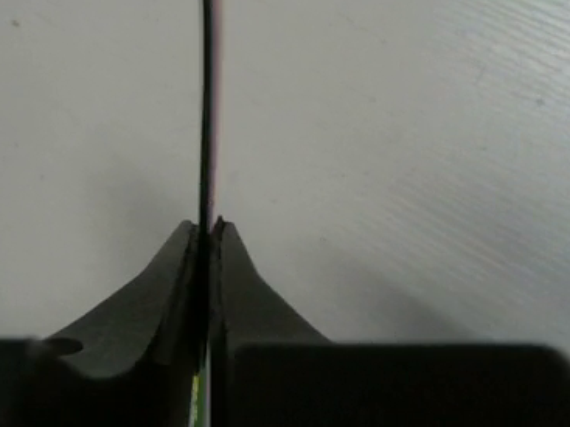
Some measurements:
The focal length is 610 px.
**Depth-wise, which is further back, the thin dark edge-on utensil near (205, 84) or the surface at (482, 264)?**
The thin dark edge-on utensil near (205, 84)

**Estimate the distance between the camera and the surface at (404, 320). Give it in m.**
Approximately 0.256 metres

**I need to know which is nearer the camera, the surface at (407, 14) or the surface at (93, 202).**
The surface at (407, 14)

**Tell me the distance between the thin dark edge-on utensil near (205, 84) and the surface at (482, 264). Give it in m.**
Approximately 0.150 metres

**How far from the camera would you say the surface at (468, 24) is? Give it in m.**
Approximately 0.238 metres

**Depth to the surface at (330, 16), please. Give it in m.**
Approximately 0.266 metres

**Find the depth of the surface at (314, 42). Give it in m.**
Approximately 0.270 metres

